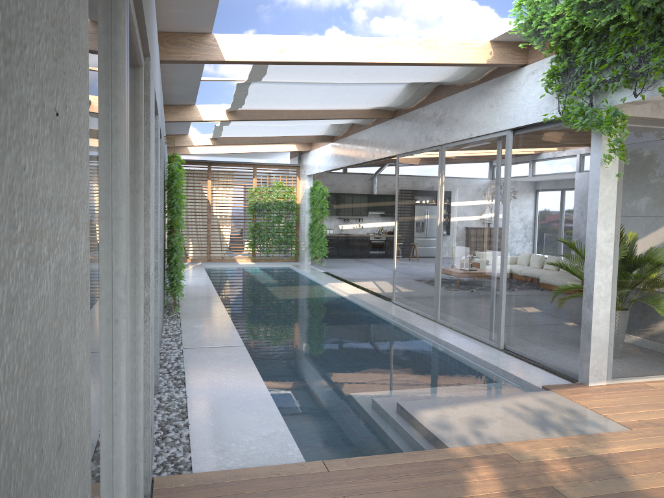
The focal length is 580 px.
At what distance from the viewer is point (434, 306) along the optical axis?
9008 mm

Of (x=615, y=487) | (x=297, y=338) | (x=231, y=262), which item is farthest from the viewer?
(x=231, y=262)

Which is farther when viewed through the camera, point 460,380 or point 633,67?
point 460,380

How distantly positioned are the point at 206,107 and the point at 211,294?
355 cm

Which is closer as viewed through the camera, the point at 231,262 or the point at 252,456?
the point at 252,456

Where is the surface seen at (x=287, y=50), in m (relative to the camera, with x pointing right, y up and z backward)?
(-0.46, 2.05, -5.94)

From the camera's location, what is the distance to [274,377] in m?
6.02

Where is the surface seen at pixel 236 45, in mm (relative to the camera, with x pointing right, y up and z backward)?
(-964, 2055, -5794)

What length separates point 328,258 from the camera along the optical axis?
2011cm

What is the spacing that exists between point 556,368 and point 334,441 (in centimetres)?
308

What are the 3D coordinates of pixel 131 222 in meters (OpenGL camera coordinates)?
(-0.98, 0.13, -2.80)

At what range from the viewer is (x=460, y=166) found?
27.0 feet

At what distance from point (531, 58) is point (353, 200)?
45.6 feet

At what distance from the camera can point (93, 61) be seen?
4.61 feet

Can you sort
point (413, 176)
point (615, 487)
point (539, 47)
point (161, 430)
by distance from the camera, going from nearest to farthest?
point (615, 487) → point (161, 430) → point (539, 47) → point (413, 176)

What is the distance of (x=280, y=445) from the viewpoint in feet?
13.5

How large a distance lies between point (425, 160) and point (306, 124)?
3.27m

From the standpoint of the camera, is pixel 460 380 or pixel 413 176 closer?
pixel 460 380

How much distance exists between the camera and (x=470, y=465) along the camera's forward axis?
12.6 ft

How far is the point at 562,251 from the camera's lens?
20.4 ft

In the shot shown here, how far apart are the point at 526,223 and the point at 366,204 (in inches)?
545

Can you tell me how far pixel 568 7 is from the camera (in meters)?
5.18

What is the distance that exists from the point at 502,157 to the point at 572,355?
257cm
